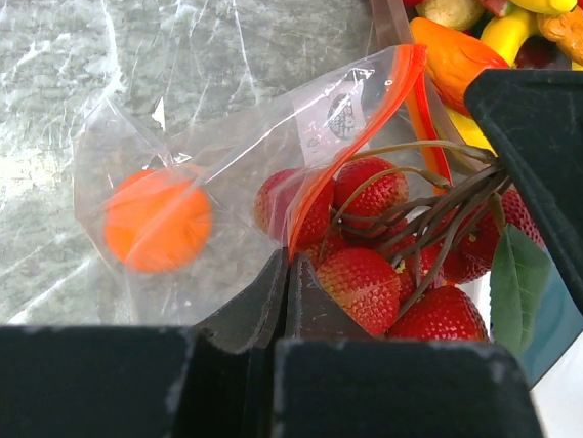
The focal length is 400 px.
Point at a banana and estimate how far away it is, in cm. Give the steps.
Position in the image: (507, 33)
Edge pixels: (495, 18), (524, 41)
Apparent size = √((524 − 495)² + (41 − 18)²) = 37 px
Real size ≈ 3.4 cm
Depth = focal length × real size / apparent size = 400 × 3.4 / 37 = 36.8 cm
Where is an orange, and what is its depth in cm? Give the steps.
Position in the image: (159, 215)
Edge pixels: (106, 220), (211, 220)
Apparent size = 211 − 106 = 105 px
Real size ≈ 7.6 cm
Depth = focal length × real size / apparent size = 400 × 7.6 / 105 = 29.0 cm
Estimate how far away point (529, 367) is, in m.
0.43
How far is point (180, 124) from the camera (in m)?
0.34
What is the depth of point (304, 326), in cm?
8.1
